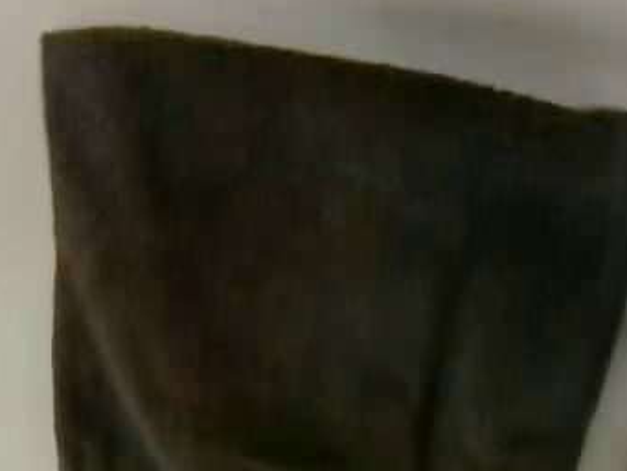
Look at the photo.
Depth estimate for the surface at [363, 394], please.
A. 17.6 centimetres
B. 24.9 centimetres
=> A. 17.6 centimetres
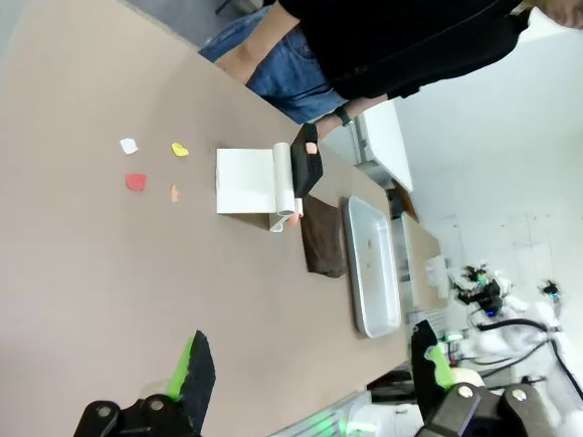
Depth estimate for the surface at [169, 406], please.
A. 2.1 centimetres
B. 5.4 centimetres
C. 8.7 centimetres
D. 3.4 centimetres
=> C. 8.7 centimetres
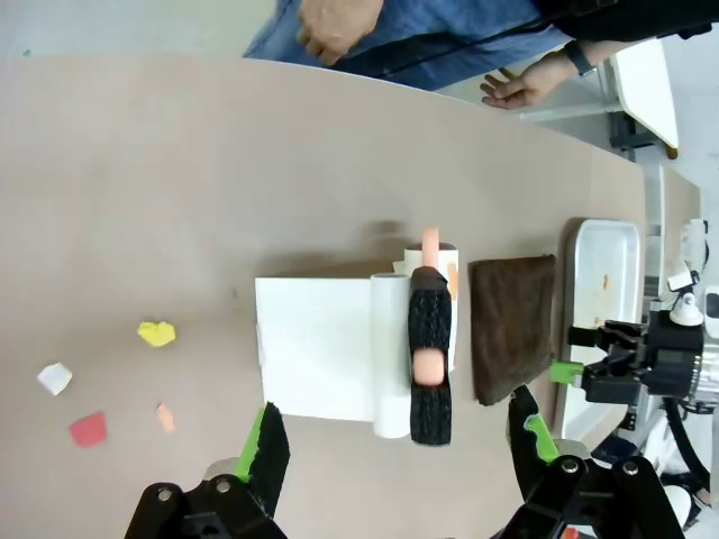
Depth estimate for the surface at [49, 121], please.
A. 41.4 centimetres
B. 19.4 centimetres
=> B. 19.4 centimetres
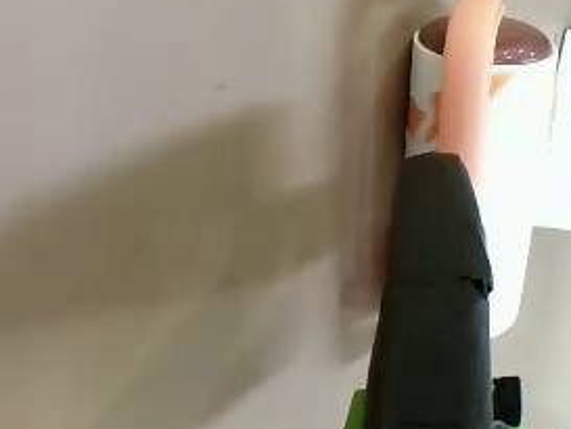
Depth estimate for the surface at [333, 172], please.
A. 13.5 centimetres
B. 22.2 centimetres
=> B. 22.2 centimetres
